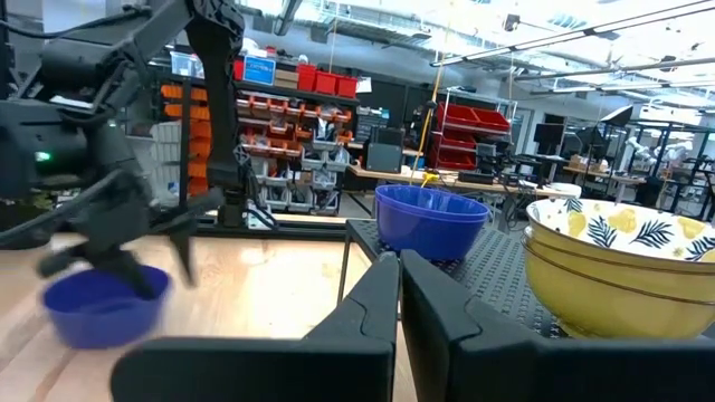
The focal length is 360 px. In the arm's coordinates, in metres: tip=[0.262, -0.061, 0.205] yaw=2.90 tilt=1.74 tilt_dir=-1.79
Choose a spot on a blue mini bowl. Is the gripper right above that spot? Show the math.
Blue mini bowl: at (103, 317)
Spot straight below the gripper: below the image
Gap right in the image ≈ -0.241 m
Gap up in the image ≈ 0.221 m
Image right, in the arm's axes = (cos(yaw), sin(yaw)) = (cos(2.90), sin(2.90)) = (-0.971, 0.239)
Image up, in the arm's axes = (-sin(yaw), cos(yaw)) = (-0.239, -0.971)
Move = gap right × image right + gap up × image up = -0.241 × (-0.971, 0.239) + 0.221 × (-0.239, -0.971) = (0.181, -0.272) m
New position = tip + move = (0.262, -0.061) + (0.181, -0.272) = (0.443, -0.333) m
Distance to move = √(0.181² + (-0.272)²) = 0.327 m
Lined up (within 0.02 m)? 0.327 ≥ 0.02, so no
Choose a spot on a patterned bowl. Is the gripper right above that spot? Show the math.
Patterned bowl: at (623, 235)
Spot straight below the gripper: below the image
Gap right in the image ≈ 0.192 m
Gap up in the image ≈ 0.157 m
Image right, in the arm's axes = (cos(yaw), sin(yaw)) = (cos(2.90), sin(2.90)) = (-0.971, 0.239)
Image up, in the arm's axes = (-sin(yaw), cos(yaw)) = (-0.239, -0.971)
Move = gap right × image right + gap up × image up = 0.192 × (-0.971, 0.239) + 0.157 × (-0.239, -0.971) = (-0.224, -0.107) m
New position = tip + move = (0.262, -0.061) + (-0.224, -0.107) = (0.038, -0.168) m
Distance to move = √((-0.224)² + (-0.107)²) = 0.248 m
Lined up (within 0.02 m)? 0.248 ≥ 0.02, so no
